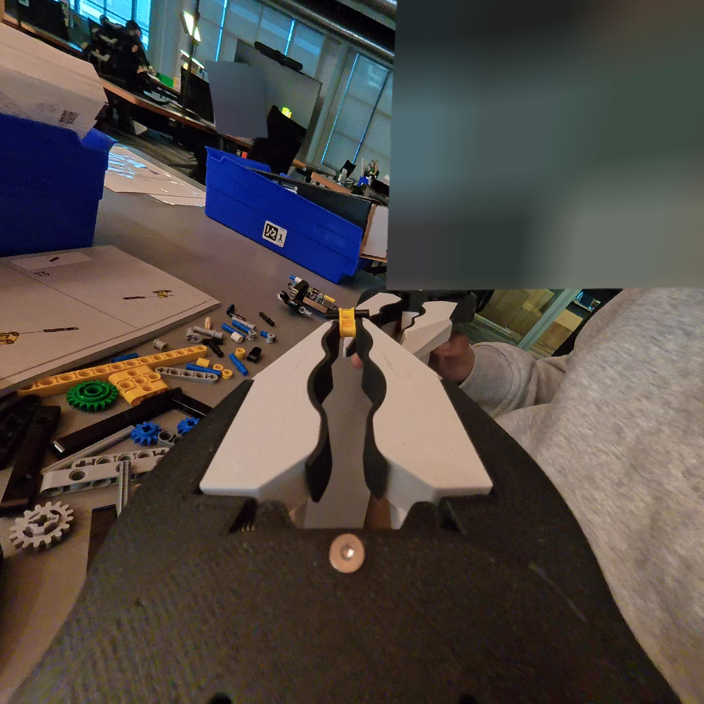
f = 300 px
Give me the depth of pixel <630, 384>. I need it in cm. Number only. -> 18.1
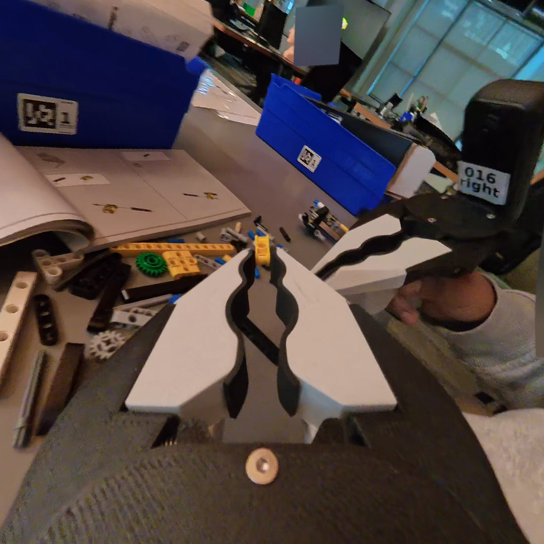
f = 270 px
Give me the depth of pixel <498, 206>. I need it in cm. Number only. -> 21.7
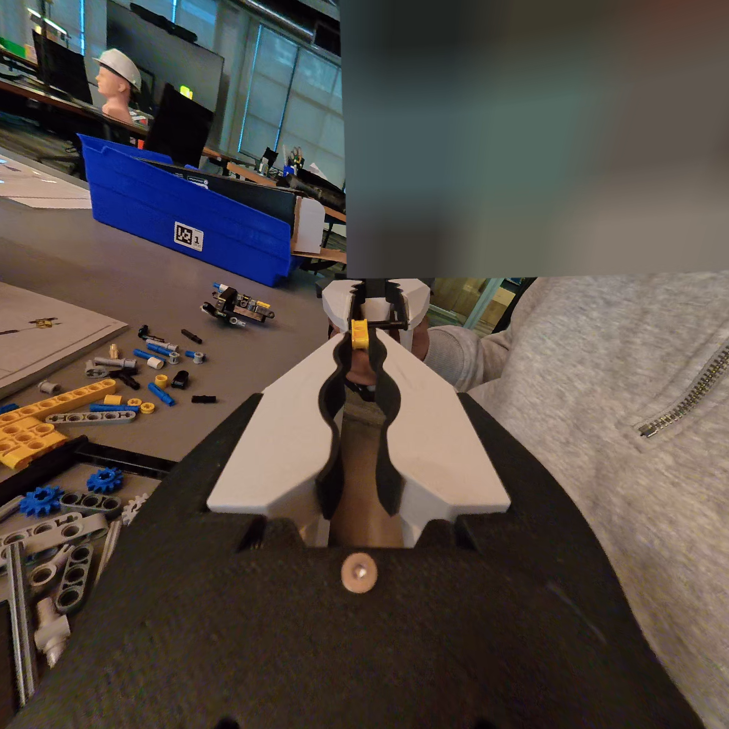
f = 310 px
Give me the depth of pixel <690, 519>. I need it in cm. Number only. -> 13.1
